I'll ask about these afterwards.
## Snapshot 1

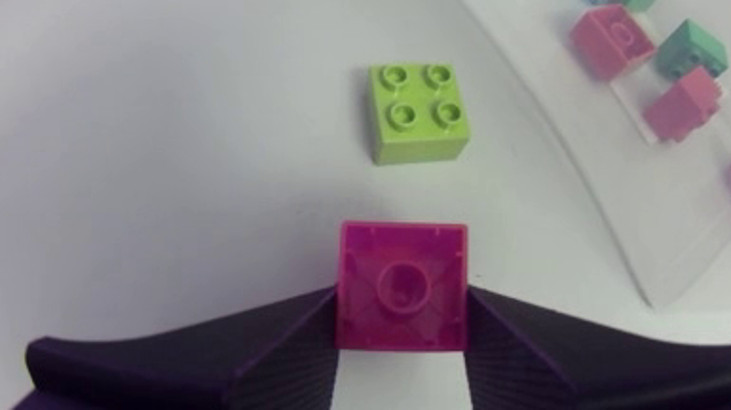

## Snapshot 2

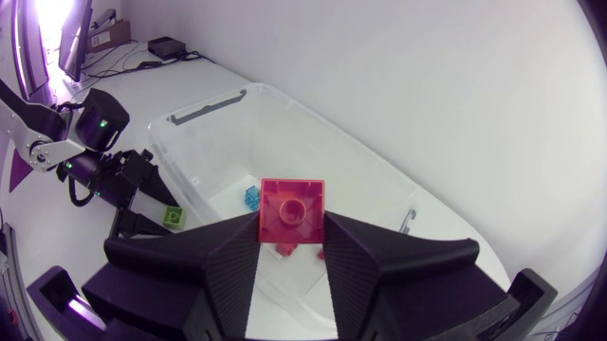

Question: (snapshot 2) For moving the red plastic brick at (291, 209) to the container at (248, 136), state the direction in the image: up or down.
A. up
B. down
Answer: A.

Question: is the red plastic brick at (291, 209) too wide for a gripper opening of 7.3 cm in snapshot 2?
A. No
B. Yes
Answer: A.

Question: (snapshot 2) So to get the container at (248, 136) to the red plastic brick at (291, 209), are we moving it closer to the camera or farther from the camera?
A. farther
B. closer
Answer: B.

